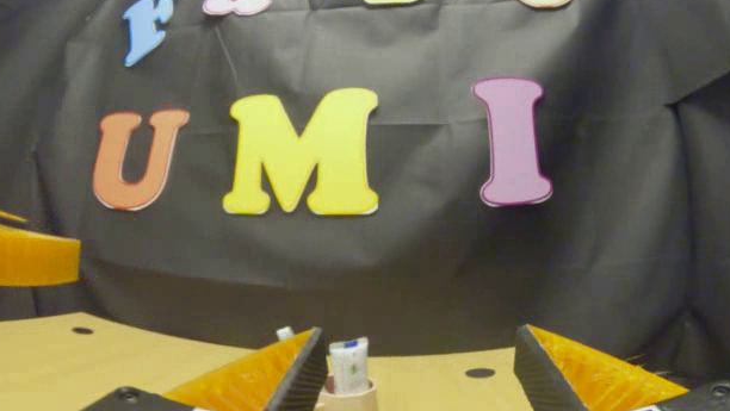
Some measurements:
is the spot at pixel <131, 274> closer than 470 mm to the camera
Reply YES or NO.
NO
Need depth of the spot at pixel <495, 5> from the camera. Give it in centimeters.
84.1 cm.
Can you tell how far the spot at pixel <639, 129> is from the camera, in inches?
I'd say 27.3 in.
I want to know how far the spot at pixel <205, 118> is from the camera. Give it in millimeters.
The camera is 898 mm from the spot at pixel <205, 118>.
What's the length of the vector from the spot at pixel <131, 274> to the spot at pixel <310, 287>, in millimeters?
Roughly 479 mm in a straight line.
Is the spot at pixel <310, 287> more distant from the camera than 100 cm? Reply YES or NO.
NO
